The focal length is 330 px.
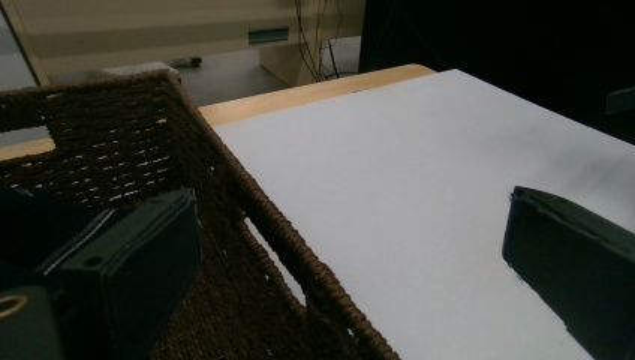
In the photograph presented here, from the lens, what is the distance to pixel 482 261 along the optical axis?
0.298 meters

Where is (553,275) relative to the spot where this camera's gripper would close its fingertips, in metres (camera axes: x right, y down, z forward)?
(0.046, 0.015, -0.037)

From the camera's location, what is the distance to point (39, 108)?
0.231m

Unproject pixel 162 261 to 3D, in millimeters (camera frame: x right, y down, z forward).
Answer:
(-36, 19, 74)

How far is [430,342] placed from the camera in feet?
0.774

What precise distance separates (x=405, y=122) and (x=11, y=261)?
458 mm

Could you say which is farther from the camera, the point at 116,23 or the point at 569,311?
the point at 116,23

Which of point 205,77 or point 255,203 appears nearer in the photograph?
point 255,203

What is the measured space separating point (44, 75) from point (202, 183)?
1293 mm

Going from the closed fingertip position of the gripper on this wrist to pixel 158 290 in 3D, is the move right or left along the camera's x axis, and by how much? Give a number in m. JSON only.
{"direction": "left", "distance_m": 0.045}

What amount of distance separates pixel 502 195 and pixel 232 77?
1934 mm

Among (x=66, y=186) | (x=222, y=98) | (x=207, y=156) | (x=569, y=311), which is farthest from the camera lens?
(x=222, y=98)

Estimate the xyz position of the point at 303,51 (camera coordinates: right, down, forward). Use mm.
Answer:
(-81, -689, 1744)

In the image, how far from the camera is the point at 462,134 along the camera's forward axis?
48.4 cm

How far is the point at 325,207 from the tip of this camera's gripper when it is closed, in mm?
223

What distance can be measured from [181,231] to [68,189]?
0.257 m

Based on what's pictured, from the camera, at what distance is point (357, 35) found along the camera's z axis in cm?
181.6

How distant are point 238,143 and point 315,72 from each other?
151.7 cm

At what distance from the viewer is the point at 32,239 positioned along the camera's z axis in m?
0.193

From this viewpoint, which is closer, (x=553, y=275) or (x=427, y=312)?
(x=553, y=275)

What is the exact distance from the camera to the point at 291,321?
17.3 cm

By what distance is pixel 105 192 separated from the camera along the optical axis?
0.957 ft

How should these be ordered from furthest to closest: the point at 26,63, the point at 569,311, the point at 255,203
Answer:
the point at 26,63 → the point at 255,203 → the point at 569,311

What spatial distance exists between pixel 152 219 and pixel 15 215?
17.4 cm

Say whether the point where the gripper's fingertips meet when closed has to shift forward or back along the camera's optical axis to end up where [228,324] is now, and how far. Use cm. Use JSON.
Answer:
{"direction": "forward", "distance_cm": 10.9}

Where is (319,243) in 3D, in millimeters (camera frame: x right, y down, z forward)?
(1, 58, 298)

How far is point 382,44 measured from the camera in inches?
58.29
